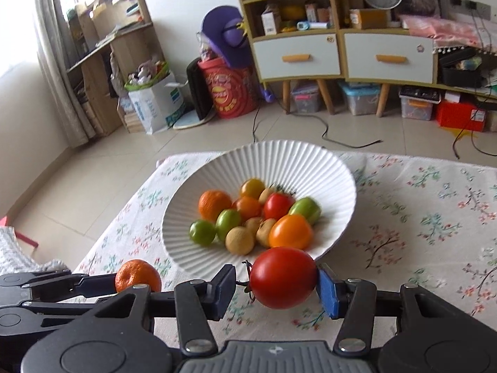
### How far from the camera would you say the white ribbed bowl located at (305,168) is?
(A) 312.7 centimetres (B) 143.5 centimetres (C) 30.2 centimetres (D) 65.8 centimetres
(C) 30.2 centimetres

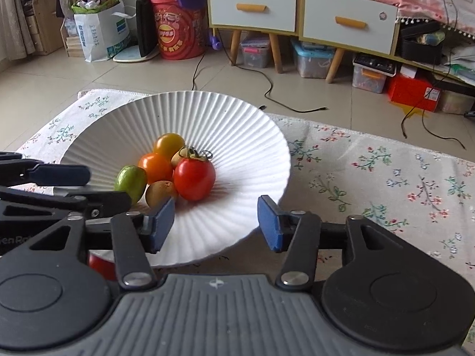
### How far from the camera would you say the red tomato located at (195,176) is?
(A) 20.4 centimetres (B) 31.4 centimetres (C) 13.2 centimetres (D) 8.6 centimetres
(A) 20.4 centimetres

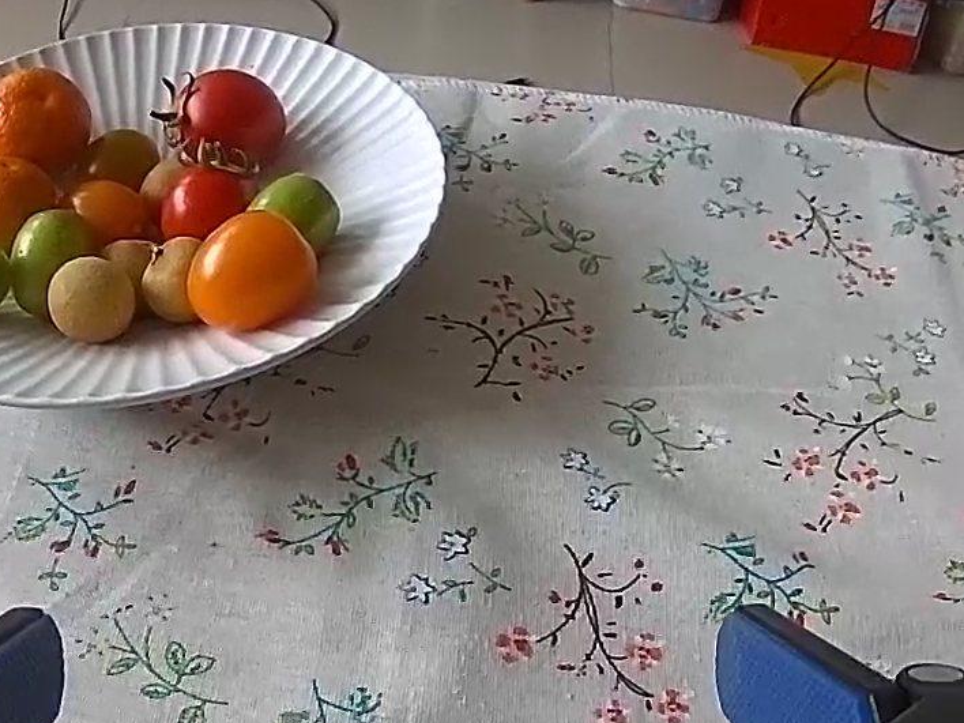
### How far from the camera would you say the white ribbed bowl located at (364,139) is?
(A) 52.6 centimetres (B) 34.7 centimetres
(B) 34.7 centimetres

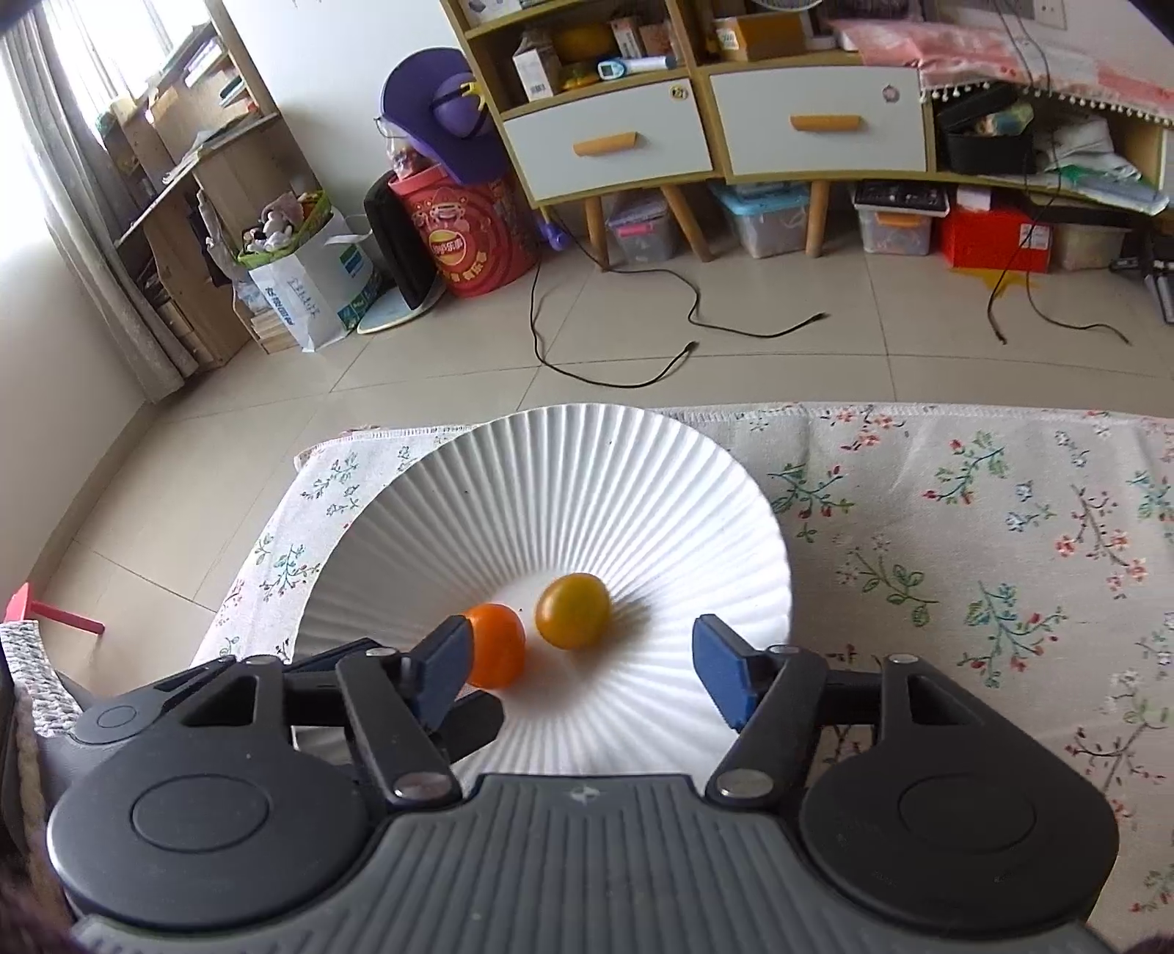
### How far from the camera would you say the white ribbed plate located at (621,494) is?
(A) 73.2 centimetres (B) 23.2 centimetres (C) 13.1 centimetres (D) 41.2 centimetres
(B) 23.2 centimetres

